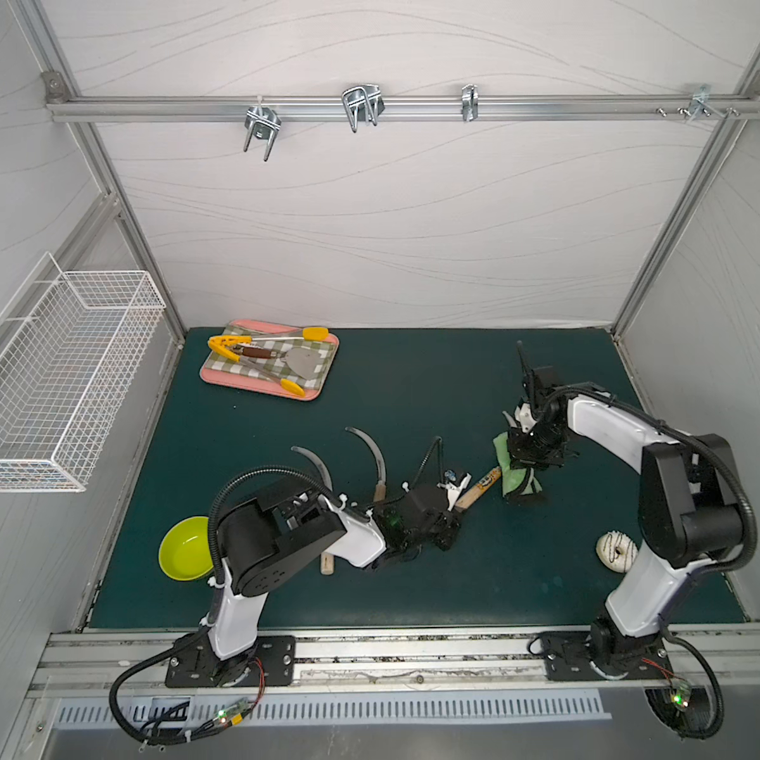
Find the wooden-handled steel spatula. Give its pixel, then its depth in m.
(305, 363), 1.152 m
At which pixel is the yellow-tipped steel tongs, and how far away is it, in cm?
(318, 334), 121.1 cm
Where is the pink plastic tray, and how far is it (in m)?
(291, 360), 1.145 m
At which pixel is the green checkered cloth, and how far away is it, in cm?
(260, 351), 116.5 cm
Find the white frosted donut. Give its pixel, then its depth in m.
(613, 548), 0.847 m
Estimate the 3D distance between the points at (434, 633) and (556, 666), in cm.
19.8
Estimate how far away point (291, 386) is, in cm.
108.2
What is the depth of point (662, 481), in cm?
49.8
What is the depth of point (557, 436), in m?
0.772
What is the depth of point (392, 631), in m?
0.787
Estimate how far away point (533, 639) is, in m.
0.770
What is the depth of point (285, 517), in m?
0.553
